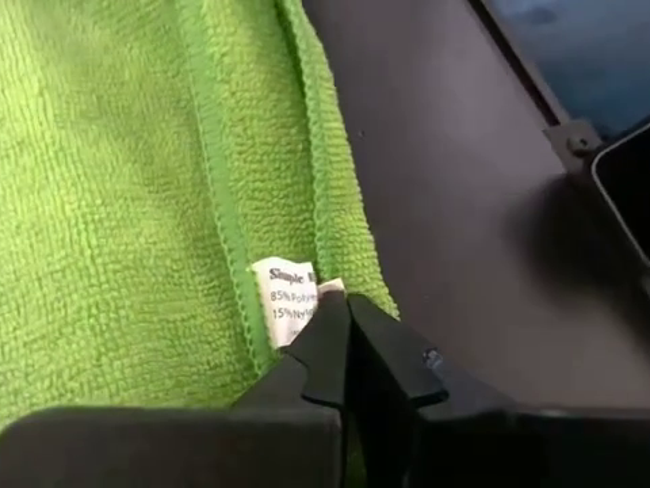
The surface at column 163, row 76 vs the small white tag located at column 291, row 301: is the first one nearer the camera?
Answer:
no
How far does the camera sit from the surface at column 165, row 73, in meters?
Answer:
Depth: 0.122 metres.
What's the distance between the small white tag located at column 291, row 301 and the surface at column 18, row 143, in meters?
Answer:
approx 0.079 metres
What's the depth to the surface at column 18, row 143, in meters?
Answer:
Maybe 0.105 metres.
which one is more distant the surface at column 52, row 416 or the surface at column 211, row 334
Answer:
The surface at column 211, row 334, by depth.
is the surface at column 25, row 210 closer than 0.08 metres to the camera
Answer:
no
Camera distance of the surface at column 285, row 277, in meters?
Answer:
I'd say 0.101 metres.
